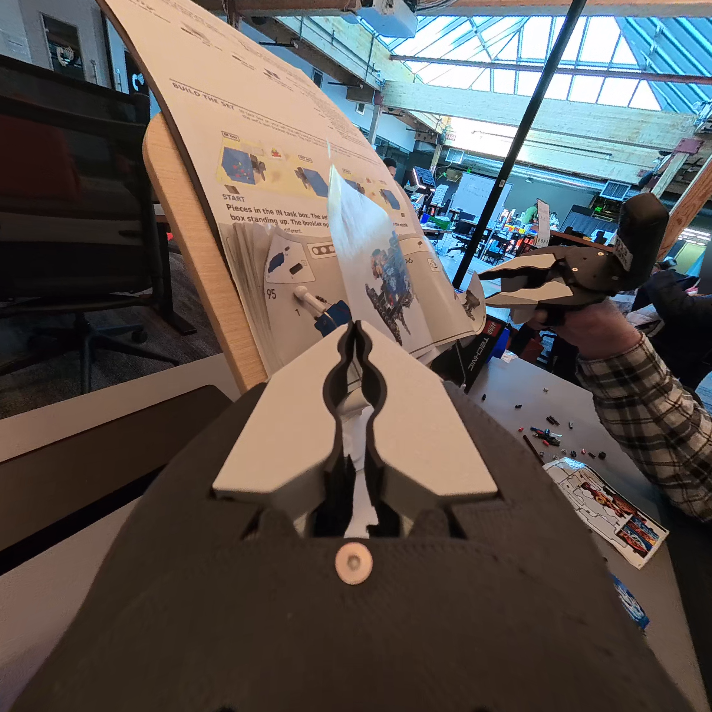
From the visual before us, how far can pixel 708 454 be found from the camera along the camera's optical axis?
0.369 metres

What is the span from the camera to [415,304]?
28.9cm

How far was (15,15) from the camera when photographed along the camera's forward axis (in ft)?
15.538

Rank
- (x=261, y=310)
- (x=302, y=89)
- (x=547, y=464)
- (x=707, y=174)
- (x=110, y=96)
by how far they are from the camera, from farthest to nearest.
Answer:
1. (x=707, y=174)
2. (x=110, y=96)
3. (x=547, y=464)
4. (x=302, y=89)
5. (x=261, y=310)

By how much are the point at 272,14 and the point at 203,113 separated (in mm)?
7135

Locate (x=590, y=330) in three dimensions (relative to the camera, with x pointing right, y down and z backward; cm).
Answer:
(30.1, -3.3, -38.2)

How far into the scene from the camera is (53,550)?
9.52 inches

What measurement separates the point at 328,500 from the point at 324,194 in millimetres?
305

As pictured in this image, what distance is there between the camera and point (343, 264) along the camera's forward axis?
0.184m

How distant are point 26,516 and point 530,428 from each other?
0.673 metres

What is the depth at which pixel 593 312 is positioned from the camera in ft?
1.220

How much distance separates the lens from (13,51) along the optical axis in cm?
486.7

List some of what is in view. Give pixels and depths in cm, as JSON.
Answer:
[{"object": "black chair", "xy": [76, 239], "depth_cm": 94.0}, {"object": "plaid sleeve", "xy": [648, 420], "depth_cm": 39.2}]

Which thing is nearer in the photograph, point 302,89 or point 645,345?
point 302,89

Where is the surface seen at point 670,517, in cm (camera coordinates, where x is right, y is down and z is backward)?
(44.1, 22.7, -41.9)

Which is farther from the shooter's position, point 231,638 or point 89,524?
point 89,524

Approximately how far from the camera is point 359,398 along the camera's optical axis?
8.57 inches
